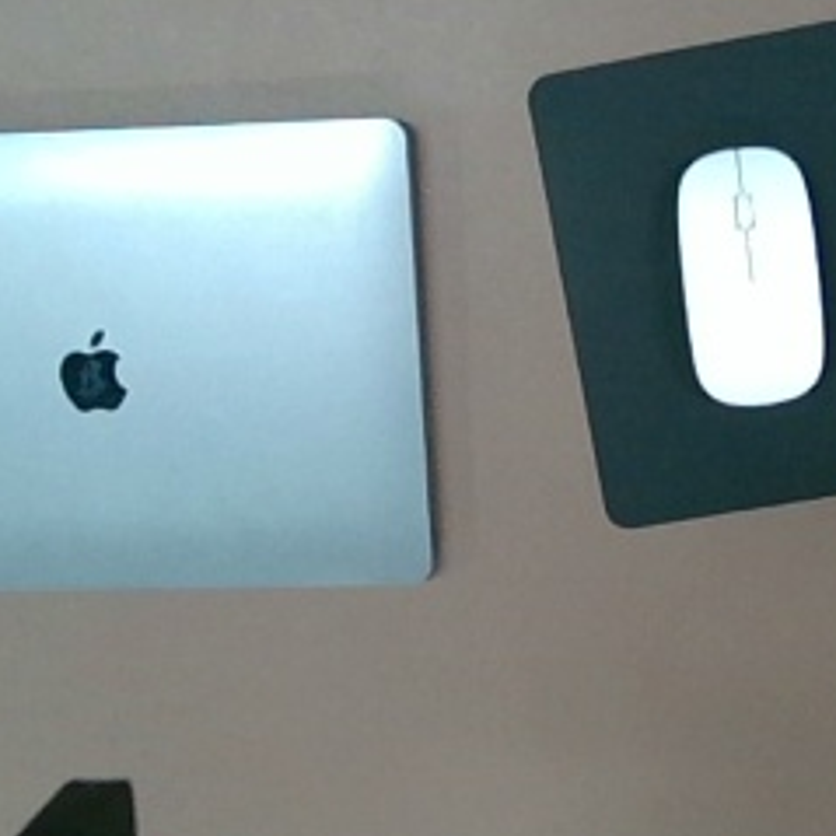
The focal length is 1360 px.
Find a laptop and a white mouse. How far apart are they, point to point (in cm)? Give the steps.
Laptop: at (85, 362), depth ≈ 61.6 cm
White mouse: at (743, 197), depth ≈ 57.6 cm
Gap in the image plane ≈ 30.4 cm
Depth gap = 61.6 − 57.6 = 4.0 cm
Distance = √(gap in the image plane² + depth gap²) = √(30.4² + 4.0²) = 30.7 cm
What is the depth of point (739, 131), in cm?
59.6
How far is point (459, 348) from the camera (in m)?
0.617
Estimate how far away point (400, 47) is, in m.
0.598
